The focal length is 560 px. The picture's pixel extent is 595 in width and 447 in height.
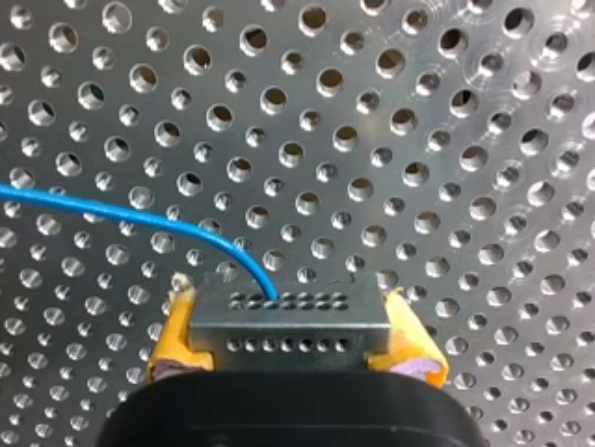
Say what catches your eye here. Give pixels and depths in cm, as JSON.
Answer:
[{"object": "connector", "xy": [289, 313], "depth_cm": 11.6}]

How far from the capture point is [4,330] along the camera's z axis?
242mm

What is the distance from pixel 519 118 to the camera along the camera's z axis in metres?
0.192

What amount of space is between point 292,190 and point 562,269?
4.23 inches

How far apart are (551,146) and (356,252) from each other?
3.03 inches

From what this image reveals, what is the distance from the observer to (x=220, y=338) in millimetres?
113

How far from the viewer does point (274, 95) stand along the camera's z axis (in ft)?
0.654

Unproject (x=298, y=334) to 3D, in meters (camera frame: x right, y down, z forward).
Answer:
(0.000, 0.022, 0.112)

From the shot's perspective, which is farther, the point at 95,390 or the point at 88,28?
the point at 95,390

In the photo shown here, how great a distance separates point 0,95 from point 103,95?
36 millimetres

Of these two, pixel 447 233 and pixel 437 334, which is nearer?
pixel 447 233

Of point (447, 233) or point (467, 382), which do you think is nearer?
point (447, 233)

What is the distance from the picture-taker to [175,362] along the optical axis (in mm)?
112

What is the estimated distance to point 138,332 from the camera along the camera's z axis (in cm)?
24.0

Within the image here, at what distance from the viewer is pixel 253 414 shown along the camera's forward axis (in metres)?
0.078

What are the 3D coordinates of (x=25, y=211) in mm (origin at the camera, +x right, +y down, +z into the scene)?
(-106, -5, 215)

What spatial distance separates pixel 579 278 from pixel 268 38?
147mm

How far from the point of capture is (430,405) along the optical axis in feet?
0.263
